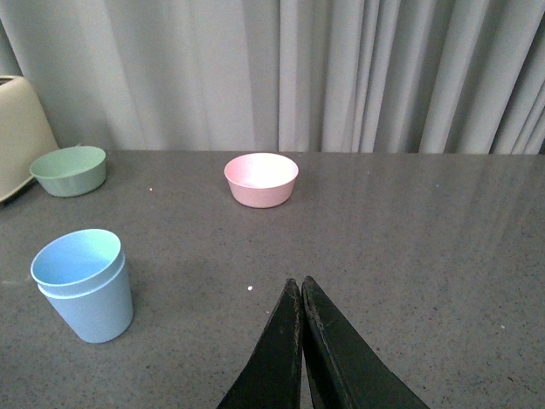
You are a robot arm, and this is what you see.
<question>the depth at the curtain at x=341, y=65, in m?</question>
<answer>0.627 meters</answer>
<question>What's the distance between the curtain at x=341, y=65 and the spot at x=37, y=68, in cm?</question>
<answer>56.6 centimeters</answer>
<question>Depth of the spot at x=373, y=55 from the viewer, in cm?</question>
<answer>61.5 centimeters</answer>
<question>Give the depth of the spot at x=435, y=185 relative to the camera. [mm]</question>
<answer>612 millimeters</answer>
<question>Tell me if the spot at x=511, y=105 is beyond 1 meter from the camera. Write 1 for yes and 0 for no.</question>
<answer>0</answer>
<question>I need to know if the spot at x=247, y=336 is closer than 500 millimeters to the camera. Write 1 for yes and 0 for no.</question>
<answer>1</answer>
